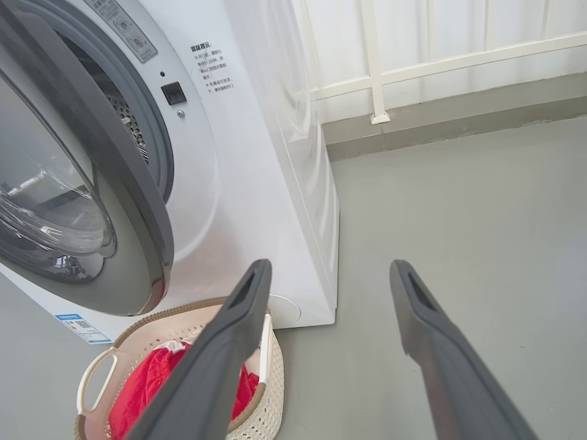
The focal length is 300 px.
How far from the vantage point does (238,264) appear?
0.48 m

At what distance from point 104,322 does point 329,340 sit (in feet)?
1.53

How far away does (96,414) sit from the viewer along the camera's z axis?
0.45m

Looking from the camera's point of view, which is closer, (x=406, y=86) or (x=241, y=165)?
(x=241, y=165)

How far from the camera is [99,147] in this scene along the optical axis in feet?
0.80

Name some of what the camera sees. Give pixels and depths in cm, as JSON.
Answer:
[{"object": "big white washing machine", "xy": [247, 184], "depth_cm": 38.3}]

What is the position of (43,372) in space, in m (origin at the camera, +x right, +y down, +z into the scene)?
(-0.562, 0.344, 0.702)

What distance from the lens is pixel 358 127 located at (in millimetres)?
1044

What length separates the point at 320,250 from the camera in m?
0.50

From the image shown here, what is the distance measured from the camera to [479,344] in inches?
16.84

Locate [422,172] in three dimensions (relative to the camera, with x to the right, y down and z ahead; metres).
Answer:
(0.374, -0.138, 0.838)

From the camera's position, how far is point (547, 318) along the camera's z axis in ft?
1.37

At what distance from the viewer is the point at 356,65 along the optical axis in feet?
3.30

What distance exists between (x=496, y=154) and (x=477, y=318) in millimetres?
546

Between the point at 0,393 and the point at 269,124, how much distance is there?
86.7 centimetres

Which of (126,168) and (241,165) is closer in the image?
(126,168)

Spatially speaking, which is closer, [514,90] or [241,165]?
[241,165]

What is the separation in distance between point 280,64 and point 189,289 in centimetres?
39.8
